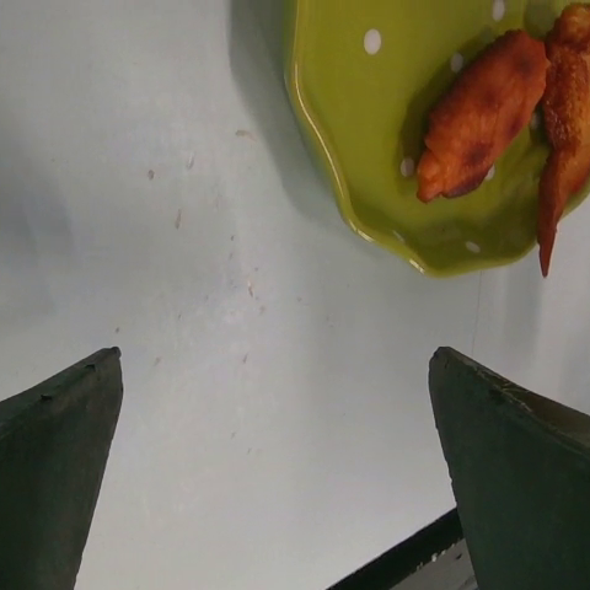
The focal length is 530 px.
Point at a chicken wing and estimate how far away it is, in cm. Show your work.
Location: (481, 116)
Opposite edges: (418, 194), (540, 41)
Apparent span = √((540 − 418)² + (194 − 41)²) = 196 px
True span ≈ 7.6 cm
Distance = focal length × true span / apparent span = 530 × 7.6 / 196 = 20.6 cm
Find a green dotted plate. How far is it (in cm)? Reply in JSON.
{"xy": [375, 55], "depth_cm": 18.5}
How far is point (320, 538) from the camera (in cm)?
26.9
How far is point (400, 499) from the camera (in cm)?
29.5
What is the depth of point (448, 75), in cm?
20.4
